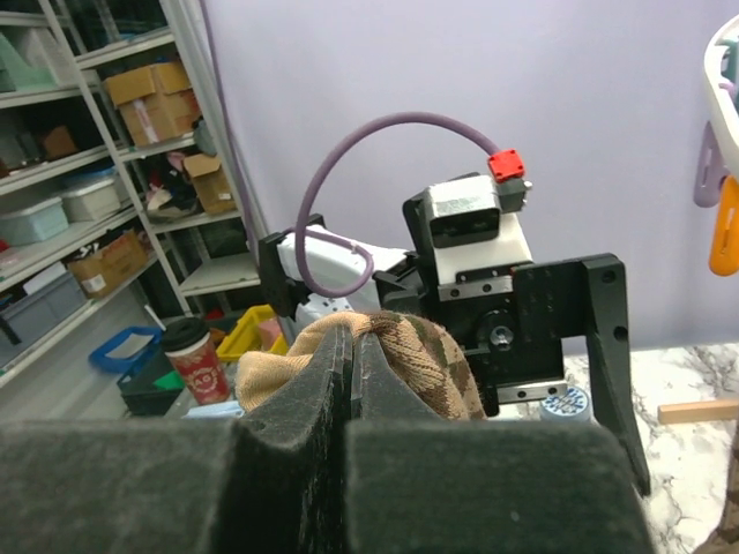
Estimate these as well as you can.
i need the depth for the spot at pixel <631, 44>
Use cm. 59.3 cm
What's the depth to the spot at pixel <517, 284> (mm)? 274 mm
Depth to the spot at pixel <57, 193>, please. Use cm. 220.4 cm
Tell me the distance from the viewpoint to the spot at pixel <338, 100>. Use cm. 68.6 cm
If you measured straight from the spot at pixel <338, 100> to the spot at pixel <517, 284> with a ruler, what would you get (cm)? 51.4 cm
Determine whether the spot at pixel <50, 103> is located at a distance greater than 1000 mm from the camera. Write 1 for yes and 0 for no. 1
